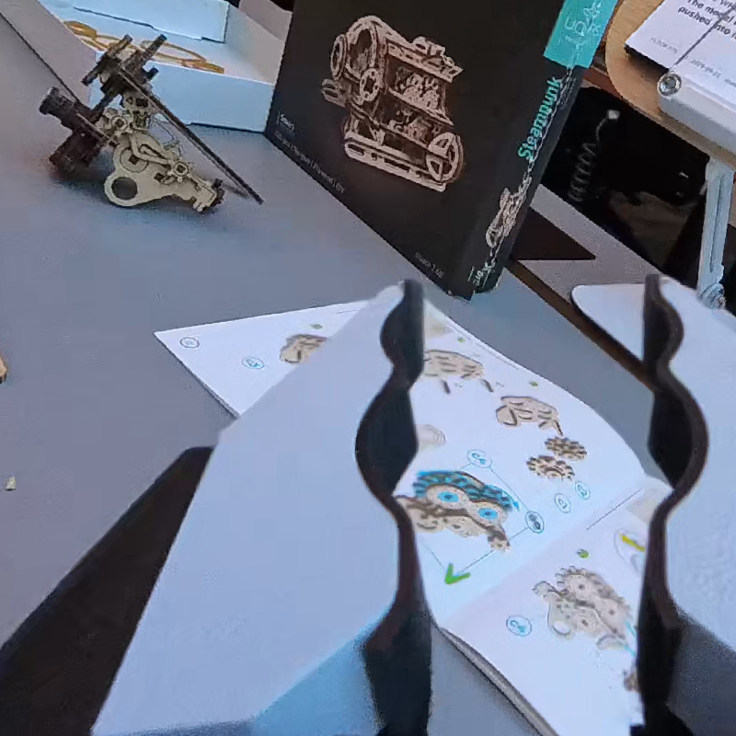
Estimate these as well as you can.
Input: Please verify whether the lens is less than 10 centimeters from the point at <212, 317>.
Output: Nope
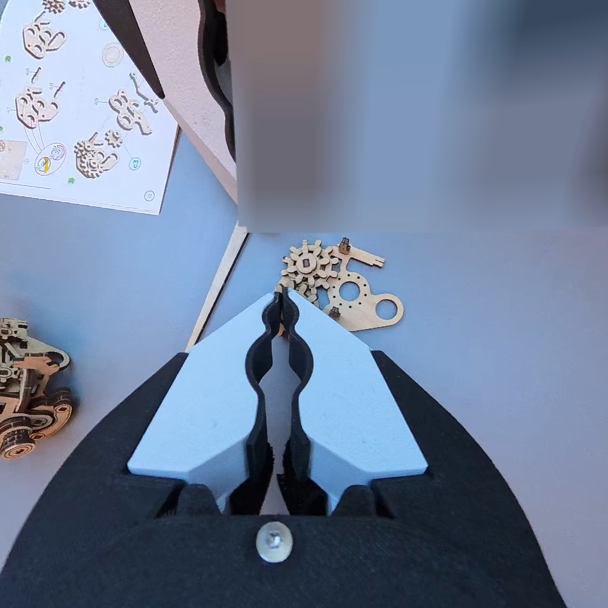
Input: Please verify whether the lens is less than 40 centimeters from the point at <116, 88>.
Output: Yep
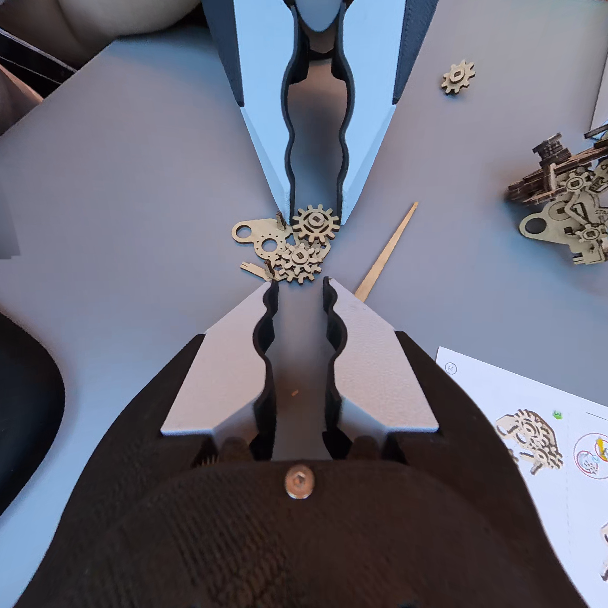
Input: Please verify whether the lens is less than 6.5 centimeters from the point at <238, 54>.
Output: Nope
